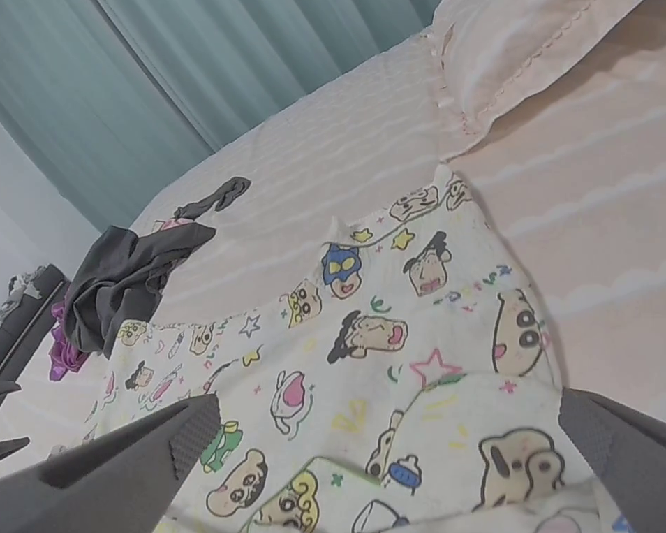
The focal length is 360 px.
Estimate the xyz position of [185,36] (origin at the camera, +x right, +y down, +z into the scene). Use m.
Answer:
(-0.728, -1.048, 1.444)

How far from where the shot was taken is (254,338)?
0.349 metres

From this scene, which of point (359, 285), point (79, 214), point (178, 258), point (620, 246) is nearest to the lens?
point (620, 246)

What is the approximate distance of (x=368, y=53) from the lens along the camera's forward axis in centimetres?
134.3

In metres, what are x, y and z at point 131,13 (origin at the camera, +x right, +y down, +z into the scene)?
(-1.025, -1.178, 1.390)

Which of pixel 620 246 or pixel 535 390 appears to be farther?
pixel 620 246

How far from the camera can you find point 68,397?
1.948 feet

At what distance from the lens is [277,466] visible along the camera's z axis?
22.8 centimetres

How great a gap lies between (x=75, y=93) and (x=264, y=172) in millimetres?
1861

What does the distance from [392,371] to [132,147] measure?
2.246 m

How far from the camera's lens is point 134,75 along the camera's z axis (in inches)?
63.66

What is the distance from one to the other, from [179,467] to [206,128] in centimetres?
196.6

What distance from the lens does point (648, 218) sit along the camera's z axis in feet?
0.582

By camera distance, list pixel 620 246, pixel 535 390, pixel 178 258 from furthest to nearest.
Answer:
1. pixel 178 258
2. pixel 620 246
3. pixel 535 390

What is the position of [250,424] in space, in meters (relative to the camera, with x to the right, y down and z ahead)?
(-0.067, 0.125, 0.279)

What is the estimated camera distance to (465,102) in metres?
0.361

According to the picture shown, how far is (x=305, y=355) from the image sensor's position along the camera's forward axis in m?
0.292

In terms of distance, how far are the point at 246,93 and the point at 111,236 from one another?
1162 mm

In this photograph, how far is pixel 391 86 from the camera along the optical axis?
0.659 m

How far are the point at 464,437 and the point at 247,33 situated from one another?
5.599 ft

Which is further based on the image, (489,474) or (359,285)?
(359,285)

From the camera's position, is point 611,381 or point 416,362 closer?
point 611,381

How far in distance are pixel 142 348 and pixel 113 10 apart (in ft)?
5.957
